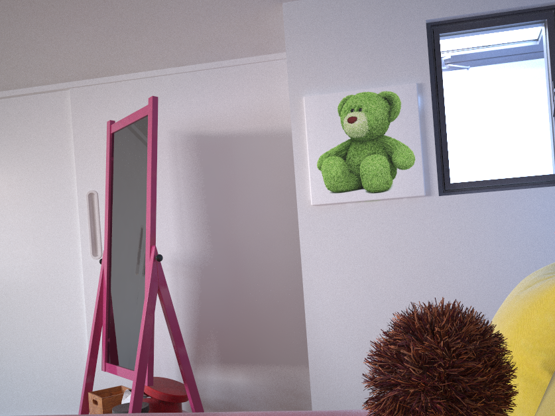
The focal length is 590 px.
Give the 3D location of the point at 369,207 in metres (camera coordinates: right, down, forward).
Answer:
(0.37, 0.00, 2.34)

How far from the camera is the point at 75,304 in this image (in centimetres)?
301

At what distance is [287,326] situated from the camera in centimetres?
276

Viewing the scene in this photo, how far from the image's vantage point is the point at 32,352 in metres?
3.04

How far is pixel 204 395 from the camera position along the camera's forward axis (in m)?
2.82

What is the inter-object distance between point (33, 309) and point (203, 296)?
0.94 metres

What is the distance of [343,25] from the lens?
7.87 feet

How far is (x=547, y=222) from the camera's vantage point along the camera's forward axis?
220 centimetres

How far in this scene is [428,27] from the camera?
2364 millimetres

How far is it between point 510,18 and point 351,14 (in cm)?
61

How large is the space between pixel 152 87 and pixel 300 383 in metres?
1.62

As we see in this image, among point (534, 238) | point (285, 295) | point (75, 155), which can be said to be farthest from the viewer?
point (75, 155)

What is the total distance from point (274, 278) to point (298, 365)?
1.39 ft

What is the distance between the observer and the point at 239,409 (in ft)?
9.13

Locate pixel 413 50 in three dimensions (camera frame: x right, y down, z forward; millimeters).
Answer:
(533, -618, 2338)

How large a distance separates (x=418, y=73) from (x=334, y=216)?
65 cm

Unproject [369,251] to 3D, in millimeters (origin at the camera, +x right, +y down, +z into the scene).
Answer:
(368, 174, 2332)

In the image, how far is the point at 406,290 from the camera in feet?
7.53

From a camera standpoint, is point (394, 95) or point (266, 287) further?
point (266, 287)

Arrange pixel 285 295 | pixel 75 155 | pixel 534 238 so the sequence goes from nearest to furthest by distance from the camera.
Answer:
pixel 534 238 → pixel 285 295 → pixel 75 155

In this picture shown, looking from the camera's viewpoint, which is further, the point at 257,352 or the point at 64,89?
the point at 64,89

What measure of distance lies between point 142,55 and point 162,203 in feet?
2.30
